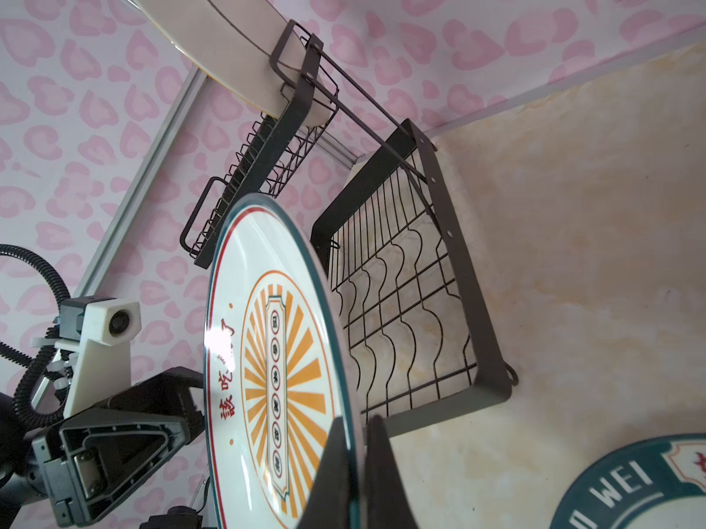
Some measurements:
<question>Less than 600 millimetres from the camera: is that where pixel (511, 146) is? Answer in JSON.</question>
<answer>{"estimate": true}</answer>
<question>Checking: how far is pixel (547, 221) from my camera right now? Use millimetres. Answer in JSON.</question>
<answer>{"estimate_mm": 292}</answer>
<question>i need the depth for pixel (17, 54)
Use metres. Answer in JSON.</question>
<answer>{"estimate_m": 0.538}</answer>
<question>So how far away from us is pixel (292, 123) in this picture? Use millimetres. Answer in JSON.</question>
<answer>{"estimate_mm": 268}</answer>
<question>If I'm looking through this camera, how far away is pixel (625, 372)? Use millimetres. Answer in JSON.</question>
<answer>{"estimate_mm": 203}</answer>
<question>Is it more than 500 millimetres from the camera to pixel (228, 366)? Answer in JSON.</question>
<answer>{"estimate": false}</answer>
